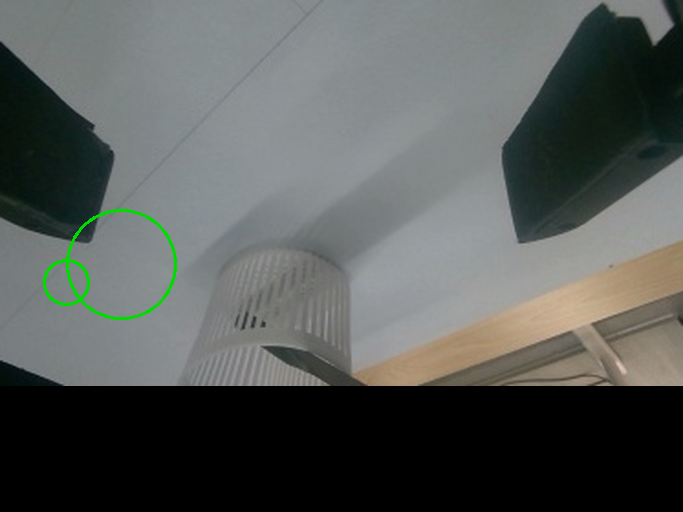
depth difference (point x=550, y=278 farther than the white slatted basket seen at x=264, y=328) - 3.3 inches
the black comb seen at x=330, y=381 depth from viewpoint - 9.6 inches
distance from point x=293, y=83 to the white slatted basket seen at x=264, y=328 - 6.1 inches
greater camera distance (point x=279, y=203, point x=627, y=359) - Point x=627, y=359
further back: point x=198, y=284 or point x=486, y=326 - Point x=486, y=326
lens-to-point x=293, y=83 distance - 9.3 inches
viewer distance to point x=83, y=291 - 14.7 inches
